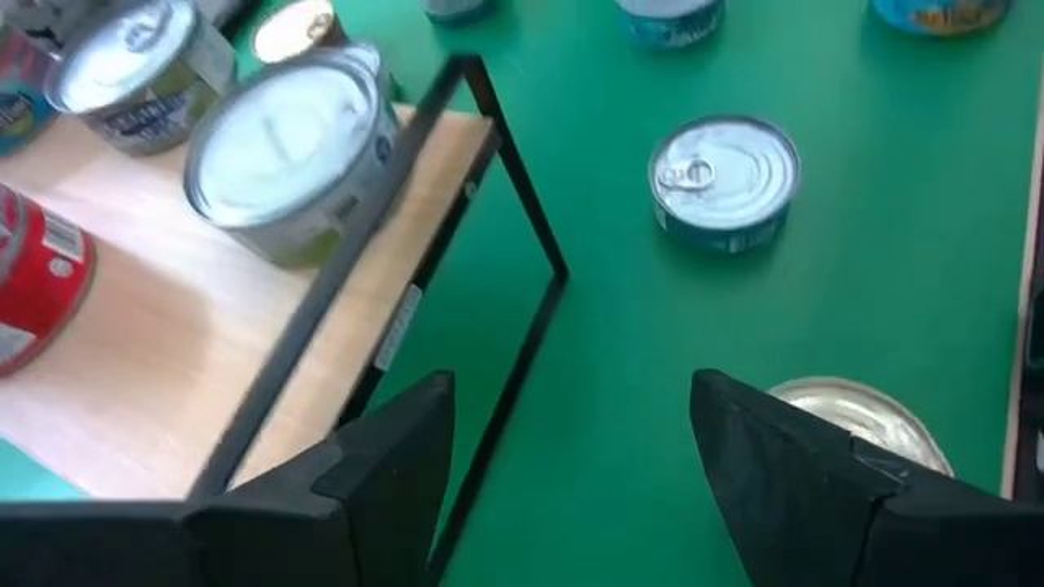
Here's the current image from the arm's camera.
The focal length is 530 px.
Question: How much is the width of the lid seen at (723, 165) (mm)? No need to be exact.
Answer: 83 millimeters

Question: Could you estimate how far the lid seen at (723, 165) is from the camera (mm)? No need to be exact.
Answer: 315 millimeters

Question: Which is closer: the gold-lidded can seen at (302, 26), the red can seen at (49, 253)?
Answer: The red can

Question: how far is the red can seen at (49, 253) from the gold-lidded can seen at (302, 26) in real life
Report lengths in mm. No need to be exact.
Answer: 344 millimeters

